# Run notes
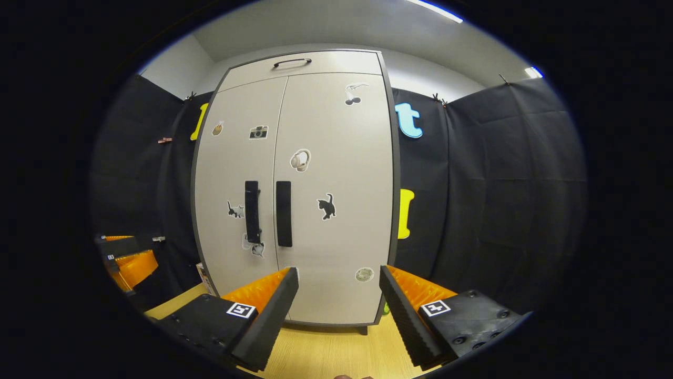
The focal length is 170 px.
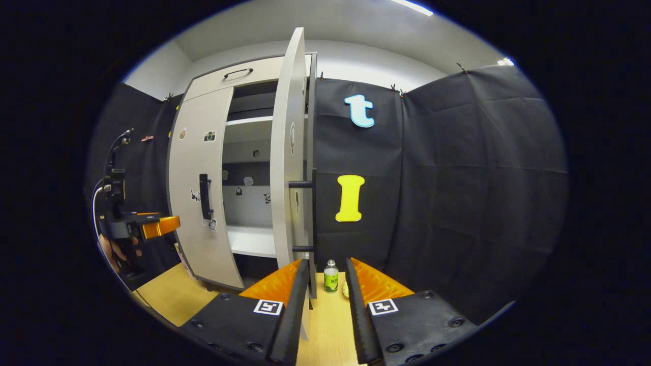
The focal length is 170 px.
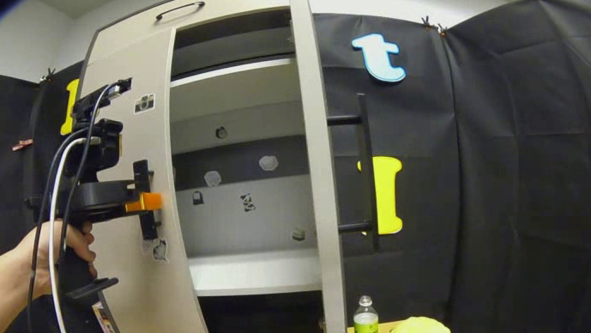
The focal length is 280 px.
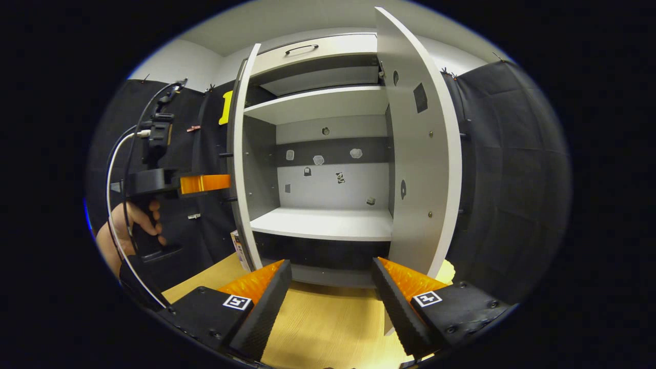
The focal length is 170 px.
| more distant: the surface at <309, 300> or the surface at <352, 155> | the surface at <352, 155> |
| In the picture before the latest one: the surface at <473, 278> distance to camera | 701 mm |
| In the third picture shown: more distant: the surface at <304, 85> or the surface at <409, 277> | the surface at <409, 277> |
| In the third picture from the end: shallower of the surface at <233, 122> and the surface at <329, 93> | the surface at <233, 122> |
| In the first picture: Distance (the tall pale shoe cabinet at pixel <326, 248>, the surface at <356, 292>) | 143 mm |
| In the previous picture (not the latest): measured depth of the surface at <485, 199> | 712 mm |
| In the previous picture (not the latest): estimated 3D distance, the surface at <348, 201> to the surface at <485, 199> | 445 mm |
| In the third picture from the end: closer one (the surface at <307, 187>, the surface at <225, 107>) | the surface at <307, 187> |
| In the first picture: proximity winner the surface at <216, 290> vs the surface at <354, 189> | the surface at <354, 189> |
